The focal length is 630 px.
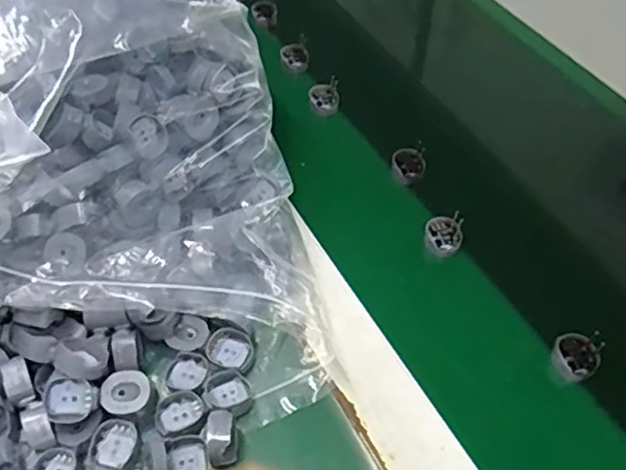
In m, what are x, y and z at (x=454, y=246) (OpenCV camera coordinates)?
(0.104, 0.009, 0.466)

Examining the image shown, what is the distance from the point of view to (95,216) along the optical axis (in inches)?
15.53

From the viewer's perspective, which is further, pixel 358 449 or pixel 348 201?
pixel 348 201

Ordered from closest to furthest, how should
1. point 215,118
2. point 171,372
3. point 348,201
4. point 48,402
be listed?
point 48,402 < point 171,372 < point 215,118 < point 348,201

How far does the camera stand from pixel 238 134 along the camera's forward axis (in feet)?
1.446

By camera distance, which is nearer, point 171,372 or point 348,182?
point 171,372

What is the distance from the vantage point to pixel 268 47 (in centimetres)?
65.5

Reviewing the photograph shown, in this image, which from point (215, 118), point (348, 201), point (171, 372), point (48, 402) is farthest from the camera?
point (348, 201)

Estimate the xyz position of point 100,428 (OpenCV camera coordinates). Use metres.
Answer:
(-0.122, 0.110, 0.363)

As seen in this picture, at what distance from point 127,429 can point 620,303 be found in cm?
49.8

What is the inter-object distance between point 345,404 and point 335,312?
61mm

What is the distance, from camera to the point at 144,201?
405 millimetres

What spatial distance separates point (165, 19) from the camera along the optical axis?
419mm

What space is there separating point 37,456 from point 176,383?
0.084 metres

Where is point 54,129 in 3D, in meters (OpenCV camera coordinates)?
(-0.166, -0.068, 0.408)

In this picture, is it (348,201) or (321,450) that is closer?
(321,450)

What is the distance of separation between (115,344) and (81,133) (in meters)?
0.138

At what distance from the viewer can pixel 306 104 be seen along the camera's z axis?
0.567 m

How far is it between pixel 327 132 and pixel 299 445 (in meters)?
0.280

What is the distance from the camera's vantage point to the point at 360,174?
0.531 meters

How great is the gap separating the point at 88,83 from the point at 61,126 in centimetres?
3.4

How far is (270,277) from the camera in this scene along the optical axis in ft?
1.257

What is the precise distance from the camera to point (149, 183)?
0.404 metres
